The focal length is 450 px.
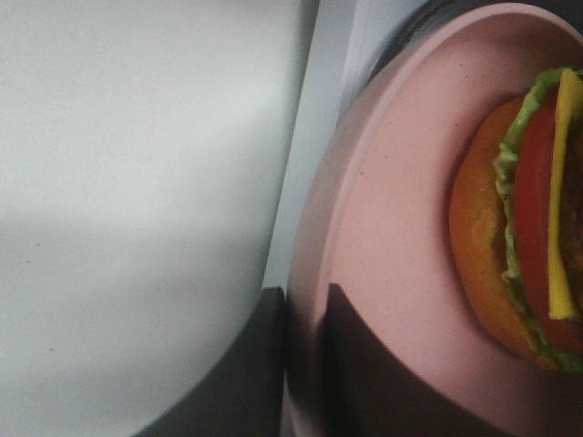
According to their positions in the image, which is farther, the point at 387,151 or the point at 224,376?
the point at 387,151

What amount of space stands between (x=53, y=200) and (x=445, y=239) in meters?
0.156

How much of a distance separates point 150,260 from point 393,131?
126 mm

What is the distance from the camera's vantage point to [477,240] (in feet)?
0.524

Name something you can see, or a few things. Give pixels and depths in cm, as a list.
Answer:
- burger (528, 218): 14.6 cm
- round pink plate (401, 208): 16.3 cm

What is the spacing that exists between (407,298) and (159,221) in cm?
11.6

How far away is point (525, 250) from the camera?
14.7cm

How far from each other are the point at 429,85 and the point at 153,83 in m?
0.117

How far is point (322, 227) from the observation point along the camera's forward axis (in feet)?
0.355

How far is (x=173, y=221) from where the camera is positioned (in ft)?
0.708

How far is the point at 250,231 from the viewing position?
24.3 cm

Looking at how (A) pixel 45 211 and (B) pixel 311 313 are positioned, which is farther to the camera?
(A) pixel 45 211

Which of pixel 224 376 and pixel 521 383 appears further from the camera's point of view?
pixel 521 383

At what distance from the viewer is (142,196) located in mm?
205

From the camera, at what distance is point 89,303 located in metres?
0.198

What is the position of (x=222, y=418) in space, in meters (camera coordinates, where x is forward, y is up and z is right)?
(0.065, -0.031, -0.010)

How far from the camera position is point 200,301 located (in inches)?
9.10

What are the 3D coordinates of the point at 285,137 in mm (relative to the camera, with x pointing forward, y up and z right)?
(248, 35, -3)
